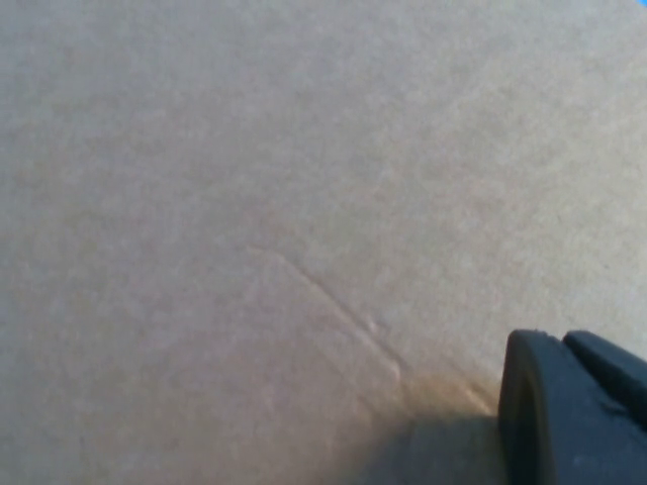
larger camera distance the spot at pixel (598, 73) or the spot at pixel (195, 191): the spot at pixel (598, 73)
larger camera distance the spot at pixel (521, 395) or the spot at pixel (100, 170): the spot at pixel (100, 170)
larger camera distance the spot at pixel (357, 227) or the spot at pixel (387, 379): the spot at pixel (357, 227)
